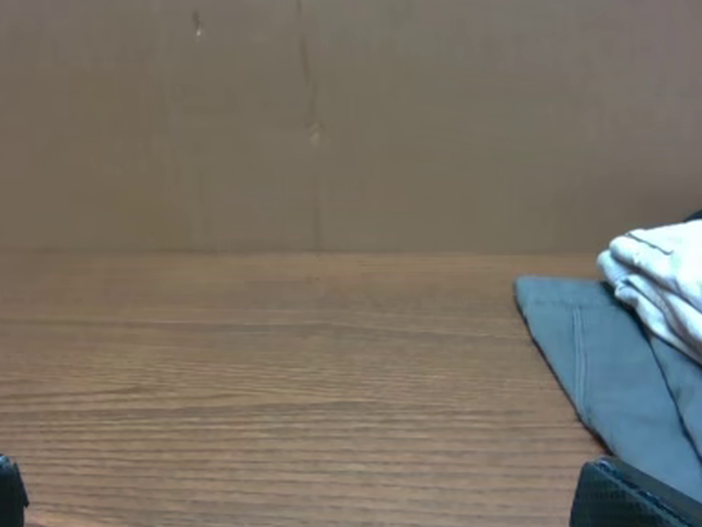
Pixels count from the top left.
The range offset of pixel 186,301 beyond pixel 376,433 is 6.8 inches.
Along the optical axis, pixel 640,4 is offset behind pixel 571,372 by 3.7 inches.
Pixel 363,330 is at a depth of 19.6 inches.
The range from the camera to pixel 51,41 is 22.5 inches.
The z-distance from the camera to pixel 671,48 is 21.0 inches.
